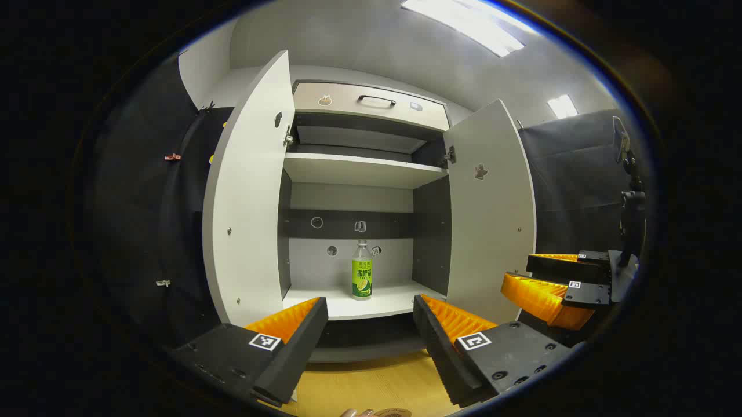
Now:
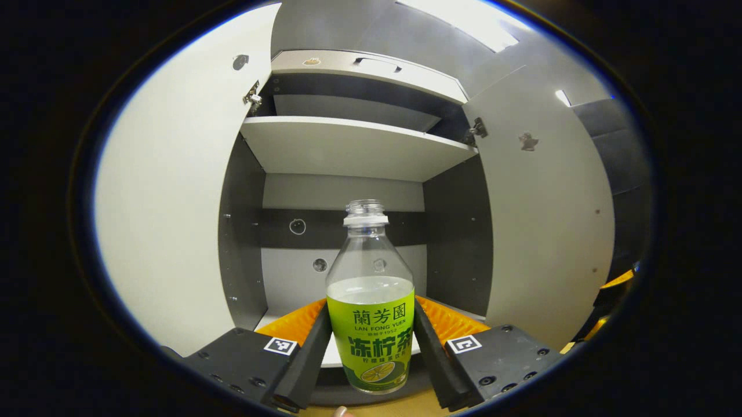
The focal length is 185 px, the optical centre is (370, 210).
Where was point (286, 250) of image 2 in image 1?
[307, 239]
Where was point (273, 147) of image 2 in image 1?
[301, 169]
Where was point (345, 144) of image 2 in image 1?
[351, 169]
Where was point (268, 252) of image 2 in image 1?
[294, 241]
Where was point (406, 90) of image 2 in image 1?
[397, 124]
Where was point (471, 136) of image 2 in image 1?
[445, 161]
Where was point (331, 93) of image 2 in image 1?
[341, 126]
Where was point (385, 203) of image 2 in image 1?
[383, 206]
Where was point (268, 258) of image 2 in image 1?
[294, 245]
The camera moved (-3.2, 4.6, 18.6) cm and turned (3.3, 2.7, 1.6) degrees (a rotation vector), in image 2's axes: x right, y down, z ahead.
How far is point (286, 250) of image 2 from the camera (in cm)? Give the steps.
In image 1: (307, 239)
Lens distortion: too large to triangulate
Estimated depth ≈ 45.8 cm
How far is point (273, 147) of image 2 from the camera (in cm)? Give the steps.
In image 1: (301, 169)
Lens distortion: too large to triangulate
Estimated depth ≈ 33.2 cm
